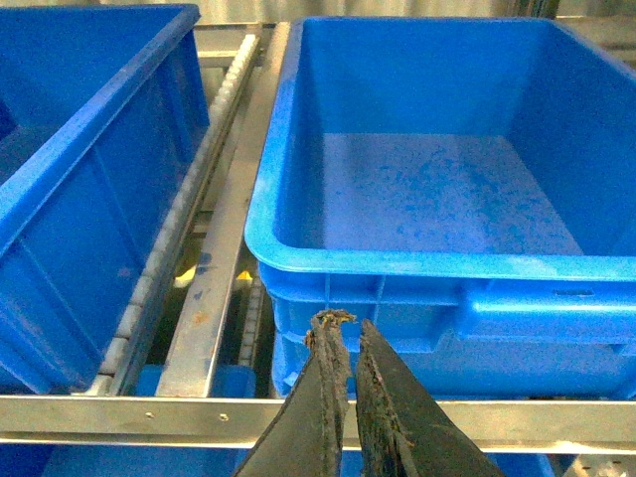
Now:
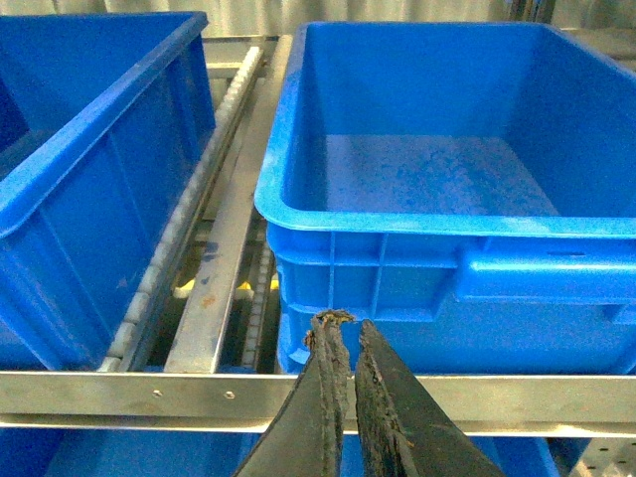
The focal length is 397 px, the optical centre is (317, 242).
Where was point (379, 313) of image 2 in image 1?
hidden
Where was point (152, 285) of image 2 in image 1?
[145, 296]
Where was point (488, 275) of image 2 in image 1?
[491, 316]
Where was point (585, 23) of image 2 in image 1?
[592, 10]
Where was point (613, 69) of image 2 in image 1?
[624, 75]
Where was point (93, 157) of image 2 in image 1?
[78, 174]
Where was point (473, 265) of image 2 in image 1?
[475, 306]
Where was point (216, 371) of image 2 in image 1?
[209, 394]
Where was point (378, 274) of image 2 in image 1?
[375, 310]
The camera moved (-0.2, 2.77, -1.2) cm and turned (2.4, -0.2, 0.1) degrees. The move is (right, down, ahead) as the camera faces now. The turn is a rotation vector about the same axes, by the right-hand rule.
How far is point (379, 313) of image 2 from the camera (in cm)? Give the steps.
Match in image 1: hidden, so can't triangulate
Depth by eye ≈ 25.2 cm
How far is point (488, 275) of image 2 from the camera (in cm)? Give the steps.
Match in image 1: (491, 316)
Lens distortion: small
Without the rotation = (491, 316) rotated by (-2.4, 0.2, -0.1) degrees = (494, 333)
Shift in y = 333 - 275 = 58 px
Pixels from centre = 333 - 242 = 91 px
Depth = (focal length · move down - pixels from centre · move ahead) / shift = (397 · 2.77 - 91 · (-1.2)) / 58 = (1099.69 - (-109.2)) / 58 = 1208.89 / 58 = 20.8 cm
